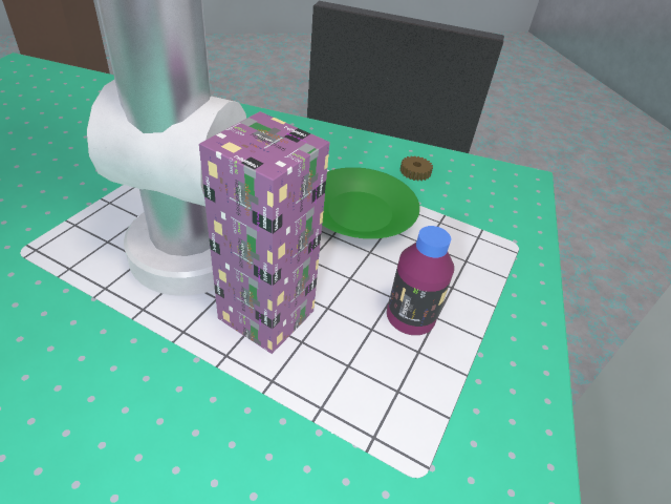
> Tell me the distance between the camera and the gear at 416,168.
About 73 cm.
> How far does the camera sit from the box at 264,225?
About 38 cm.
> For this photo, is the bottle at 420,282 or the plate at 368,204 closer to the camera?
The bottle.
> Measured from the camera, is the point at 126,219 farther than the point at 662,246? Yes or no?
No.
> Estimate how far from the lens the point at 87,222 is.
About 60 cm.
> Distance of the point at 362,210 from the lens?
About 65 cm.
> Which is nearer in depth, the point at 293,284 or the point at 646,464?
The point at 293,284.
